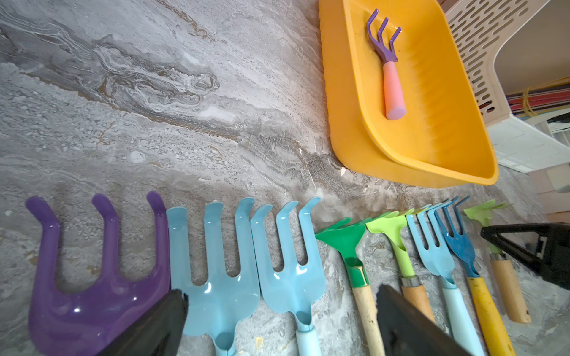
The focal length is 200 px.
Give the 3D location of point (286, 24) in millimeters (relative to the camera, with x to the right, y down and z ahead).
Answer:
(9, -210, 283)

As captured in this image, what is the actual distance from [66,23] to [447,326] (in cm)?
49.0

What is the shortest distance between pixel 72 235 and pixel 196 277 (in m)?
0.086

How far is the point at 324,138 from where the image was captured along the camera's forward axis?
249mm

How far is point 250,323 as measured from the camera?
0.531ft

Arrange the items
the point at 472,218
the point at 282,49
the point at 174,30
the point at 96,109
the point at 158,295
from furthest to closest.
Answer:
the point at 472,218 > the point at 282,49 > the point at 174,30 > the point at 96,109 > the point at 158,295

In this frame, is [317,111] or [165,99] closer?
[165,99]

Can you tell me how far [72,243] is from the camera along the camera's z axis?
0.133m

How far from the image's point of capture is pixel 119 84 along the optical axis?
0.172 meters

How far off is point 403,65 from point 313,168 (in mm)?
307

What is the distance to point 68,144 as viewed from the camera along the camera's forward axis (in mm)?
147

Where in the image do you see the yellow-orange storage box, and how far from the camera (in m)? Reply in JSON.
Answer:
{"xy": [432, 172], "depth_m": 0.209}

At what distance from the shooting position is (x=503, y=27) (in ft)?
1.044

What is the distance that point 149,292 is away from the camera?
0.441 ft

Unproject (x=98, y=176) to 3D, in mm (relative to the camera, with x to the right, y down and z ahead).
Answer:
(-135, -4, 149)

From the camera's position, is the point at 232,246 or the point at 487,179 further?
the point at 487,179

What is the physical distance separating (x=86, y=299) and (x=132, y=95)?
0.485 feet

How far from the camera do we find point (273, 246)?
0.186m

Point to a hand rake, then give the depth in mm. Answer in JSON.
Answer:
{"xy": [390, 79], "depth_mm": 307}
